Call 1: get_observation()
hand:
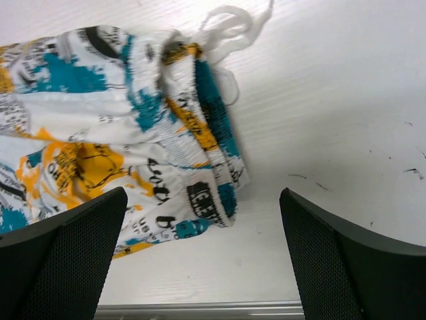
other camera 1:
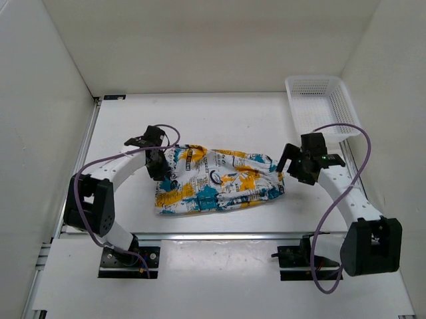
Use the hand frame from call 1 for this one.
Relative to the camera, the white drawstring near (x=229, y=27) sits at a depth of 18.9 cm.
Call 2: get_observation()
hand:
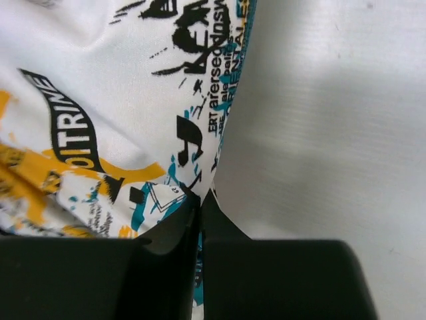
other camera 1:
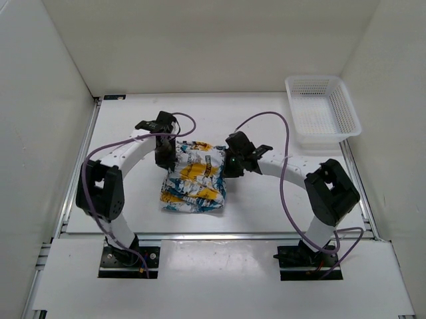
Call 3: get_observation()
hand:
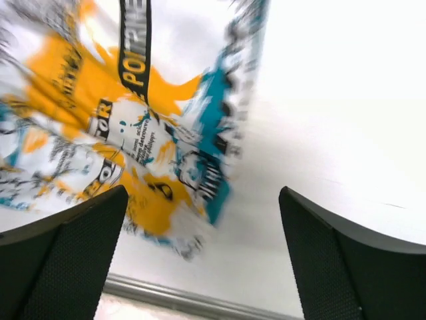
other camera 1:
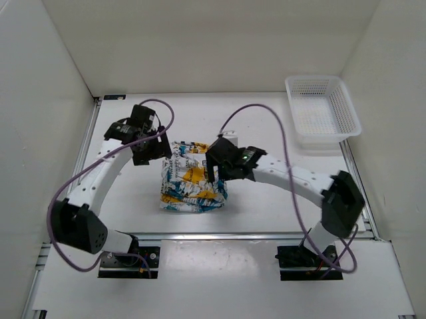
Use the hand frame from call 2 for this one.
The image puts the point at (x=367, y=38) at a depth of 12.1 cm.
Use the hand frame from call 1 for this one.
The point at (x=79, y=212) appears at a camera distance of 10.1 cm.
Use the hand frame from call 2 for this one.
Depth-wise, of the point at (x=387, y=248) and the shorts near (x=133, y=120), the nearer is the shorts near (x=133, y=120).
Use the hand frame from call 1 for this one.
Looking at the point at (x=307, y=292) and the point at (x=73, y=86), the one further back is the point at (x=73, y=86).
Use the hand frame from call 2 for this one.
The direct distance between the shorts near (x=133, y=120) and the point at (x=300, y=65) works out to 9.3 cm.
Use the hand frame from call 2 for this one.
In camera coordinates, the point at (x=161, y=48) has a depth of 11.4 cm.
